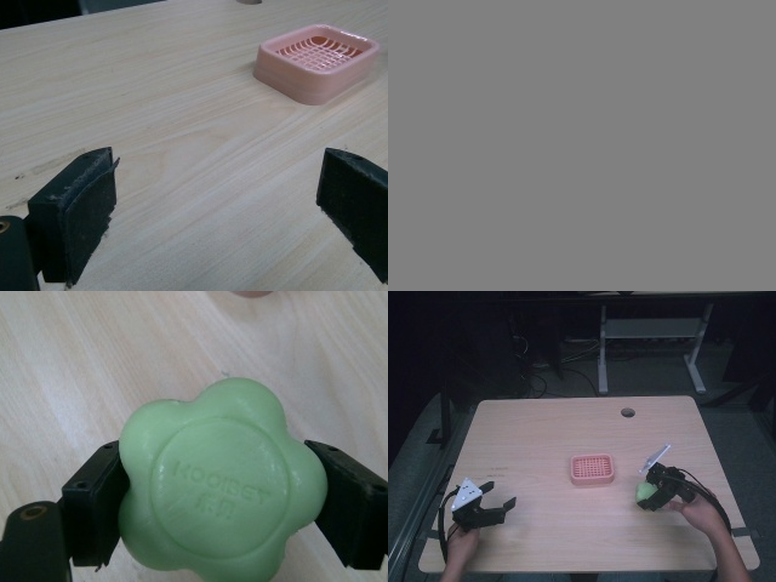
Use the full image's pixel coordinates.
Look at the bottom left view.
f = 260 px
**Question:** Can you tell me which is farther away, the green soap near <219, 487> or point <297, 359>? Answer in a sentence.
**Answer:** It would be point <297, 359>.

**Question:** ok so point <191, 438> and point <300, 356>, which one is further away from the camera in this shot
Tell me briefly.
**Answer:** Point <300, 356>, I'd say.

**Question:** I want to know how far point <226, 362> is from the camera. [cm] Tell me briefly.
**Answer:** 15.1 cm.

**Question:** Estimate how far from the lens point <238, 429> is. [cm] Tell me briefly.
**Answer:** 6.9 cm, roughly.

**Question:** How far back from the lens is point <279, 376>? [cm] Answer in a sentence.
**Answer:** I'd estimate 14.9 cm.

